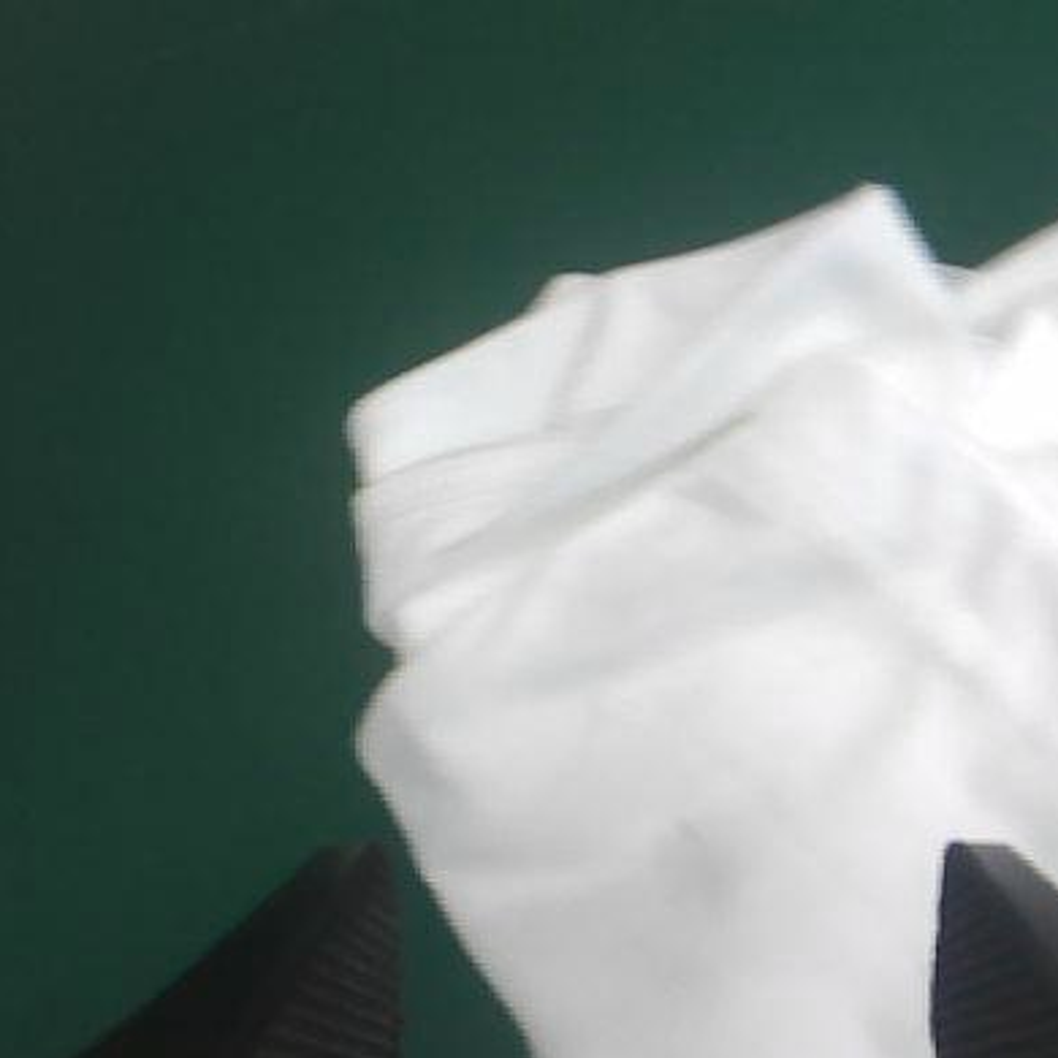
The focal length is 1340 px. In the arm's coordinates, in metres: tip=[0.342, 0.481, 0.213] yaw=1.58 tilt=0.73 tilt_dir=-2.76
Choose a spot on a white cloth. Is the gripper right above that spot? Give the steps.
White cloth: pixel (815, 554)
Spot straight below the gripper: (854, 978)
Gap right in the picture ≈ -0.003 m
Gap up in the picture ≈ 0.073 m
Picture right, in the arm's axes = (cos(yaw), sin(yaw)) = (cos(1.58), sin(1.58)) = (-0.009, 1.000)
Picture up, in the arm's axes = (-sin(yaw), cos(yaw)) = (-1.000, -0.009)
Move = gap right × picture right + gap up × picture up = -0.003 × (-0.009, 1.000) + 0.073 × (-1.000, -0.009) = (-0.073, -0.004) m
Target = tip + move = (0.342, 0.481) + (-0.073, -0.004) = (0.269, 0.477) m
Length of the move = √((-0.073)² + (-0.004)²) = 0.073 m
Lined up (within 0.02 m)? 0.073 ≥ 0.02, so no
